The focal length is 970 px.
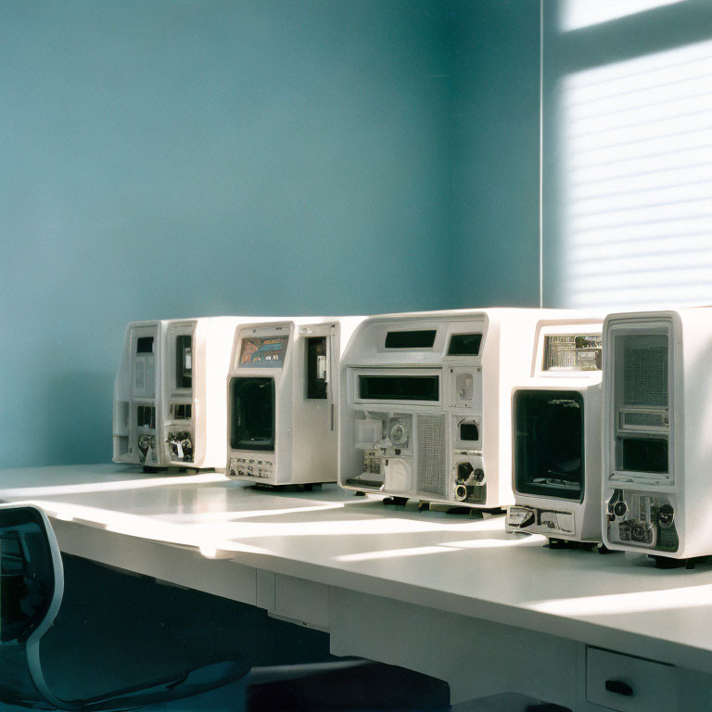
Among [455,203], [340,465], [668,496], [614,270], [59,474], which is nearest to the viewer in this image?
[668,496]

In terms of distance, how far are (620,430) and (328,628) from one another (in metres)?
0.78

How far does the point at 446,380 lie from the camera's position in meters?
2.71

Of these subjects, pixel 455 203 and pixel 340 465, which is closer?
pixel 340 465

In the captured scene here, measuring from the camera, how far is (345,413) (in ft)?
9.89

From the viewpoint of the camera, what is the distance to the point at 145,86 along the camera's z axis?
4191 mm

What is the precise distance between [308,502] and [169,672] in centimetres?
157

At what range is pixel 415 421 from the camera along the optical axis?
2812mm

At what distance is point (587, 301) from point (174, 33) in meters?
2.23

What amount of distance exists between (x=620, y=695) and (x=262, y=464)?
5.88ft

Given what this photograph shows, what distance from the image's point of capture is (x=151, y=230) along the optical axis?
4.21 metres

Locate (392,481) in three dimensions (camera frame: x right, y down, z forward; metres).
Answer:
(0.11, 0.37, 2.86)

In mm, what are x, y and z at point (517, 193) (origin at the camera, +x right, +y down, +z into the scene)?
(811, -815, 4855)

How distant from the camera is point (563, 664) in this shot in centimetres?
172

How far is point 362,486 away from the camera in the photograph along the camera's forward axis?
9.78ft

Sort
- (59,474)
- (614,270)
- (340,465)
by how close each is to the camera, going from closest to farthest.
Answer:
(340,465)
(59,474)
(614,270)

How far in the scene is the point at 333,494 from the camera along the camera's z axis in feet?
10.6

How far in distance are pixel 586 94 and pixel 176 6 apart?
6.32 ft

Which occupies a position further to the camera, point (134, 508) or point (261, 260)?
point (261, 260)

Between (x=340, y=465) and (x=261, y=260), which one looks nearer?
(x=340, y=465)

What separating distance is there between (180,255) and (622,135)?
81.7 inches

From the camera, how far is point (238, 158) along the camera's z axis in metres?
4.48

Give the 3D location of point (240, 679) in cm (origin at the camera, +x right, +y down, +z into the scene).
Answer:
(-30, 84, 253)
